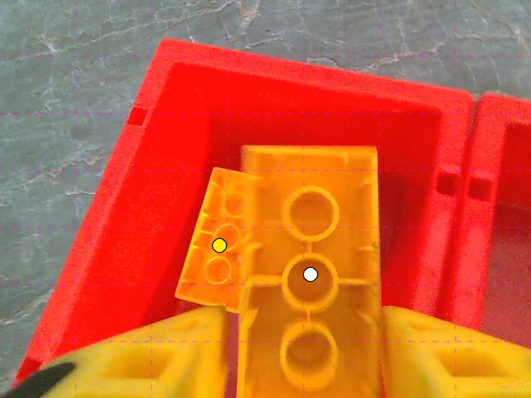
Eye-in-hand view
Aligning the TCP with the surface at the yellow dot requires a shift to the left.
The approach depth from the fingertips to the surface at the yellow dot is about 7 centimetres.
